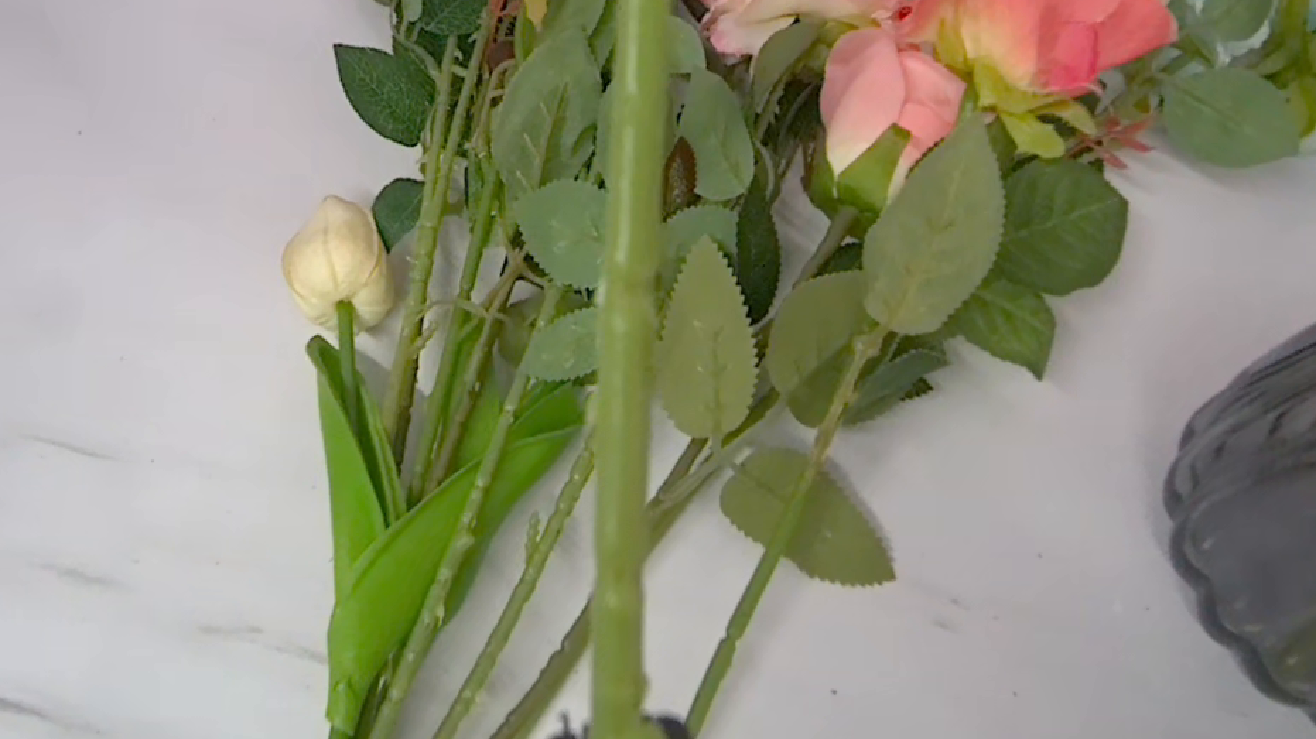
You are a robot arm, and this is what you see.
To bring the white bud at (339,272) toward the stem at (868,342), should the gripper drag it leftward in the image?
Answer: no
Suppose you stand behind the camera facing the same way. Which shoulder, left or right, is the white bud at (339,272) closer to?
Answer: left
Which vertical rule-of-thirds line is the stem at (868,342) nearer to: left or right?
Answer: right
